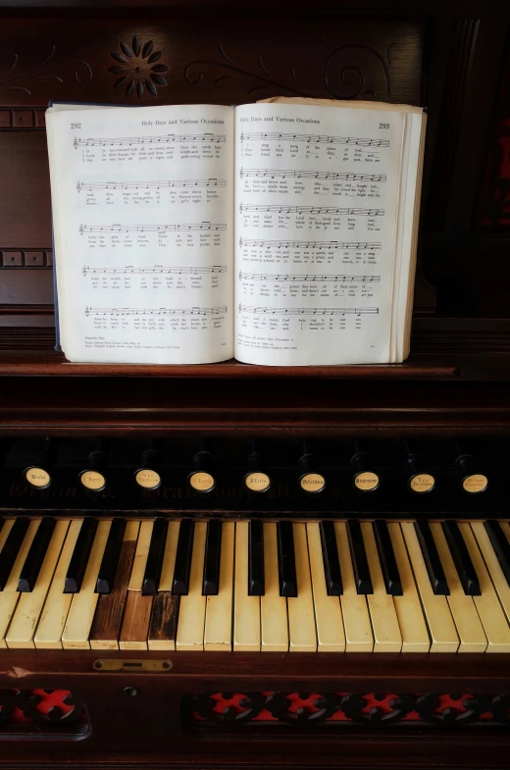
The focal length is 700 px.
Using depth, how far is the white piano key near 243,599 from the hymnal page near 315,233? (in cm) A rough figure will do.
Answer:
33cm.
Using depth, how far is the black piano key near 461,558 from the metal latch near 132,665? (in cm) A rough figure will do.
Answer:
31cm.
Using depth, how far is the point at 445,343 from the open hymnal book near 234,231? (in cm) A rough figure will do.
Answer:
22cm.
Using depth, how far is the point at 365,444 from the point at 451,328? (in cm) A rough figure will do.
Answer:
13cm.
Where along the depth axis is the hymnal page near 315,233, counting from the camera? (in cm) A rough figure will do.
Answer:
55cm.
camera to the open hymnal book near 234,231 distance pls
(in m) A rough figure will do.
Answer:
0.56m.
